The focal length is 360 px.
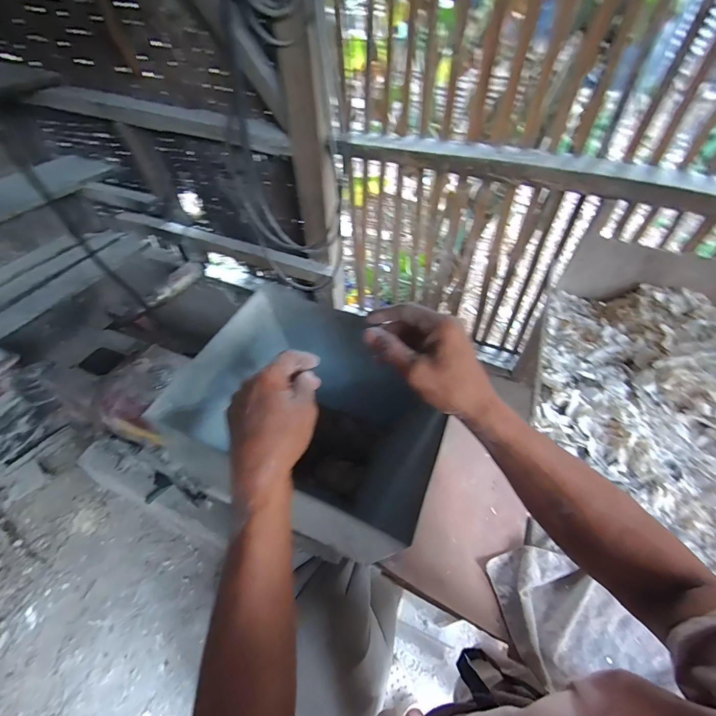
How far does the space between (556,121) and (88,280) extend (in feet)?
5.374

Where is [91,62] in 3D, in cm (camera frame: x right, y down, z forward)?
(-77.8, -86.3, 104.0)

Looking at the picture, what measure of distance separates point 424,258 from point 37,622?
167.6 centimetres

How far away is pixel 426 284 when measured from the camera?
116.1 cm

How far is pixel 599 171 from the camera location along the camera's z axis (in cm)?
73.6

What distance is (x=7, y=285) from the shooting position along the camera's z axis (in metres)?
1.417

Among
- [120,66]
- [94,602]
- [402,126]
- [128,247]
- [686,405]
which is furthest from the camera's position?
[128,247]

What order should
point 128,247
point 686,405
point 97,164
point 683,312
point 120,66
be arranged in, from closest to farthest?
point 686,405 → point 683,312 → point 120,66 → point 97,164 → point 128,247

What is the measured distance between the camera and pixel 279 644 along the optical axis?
261 mm

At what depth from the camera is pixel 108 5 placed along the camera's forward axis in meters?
0.868

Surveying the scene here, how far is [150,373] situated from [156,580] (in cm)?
77.2

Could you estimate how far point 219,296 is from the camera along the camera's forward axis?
1.519m

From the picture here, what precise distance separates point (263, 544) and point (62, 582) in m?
1.458

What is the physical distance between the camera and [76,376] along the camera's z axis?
934 millimetres

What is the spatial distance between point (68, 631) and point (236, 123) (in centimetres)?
157.9

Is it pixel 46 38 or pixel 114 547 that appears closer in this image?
pixel 46 38

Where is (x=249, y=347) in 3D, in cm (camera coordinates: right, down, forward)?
(-14.0, -1.4, 46.1)

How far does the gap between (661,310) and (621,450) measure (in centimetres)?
33.7

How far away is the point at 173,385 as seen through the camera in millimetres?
386

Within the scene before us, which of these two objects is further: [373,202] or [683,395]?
[373,202]

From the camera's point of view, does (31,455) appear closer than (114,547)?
No

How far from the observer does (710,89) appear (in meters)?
0.604

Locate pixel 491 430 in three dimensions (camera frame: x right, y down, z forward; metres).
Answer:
(0.118, 0.064, 0.315)
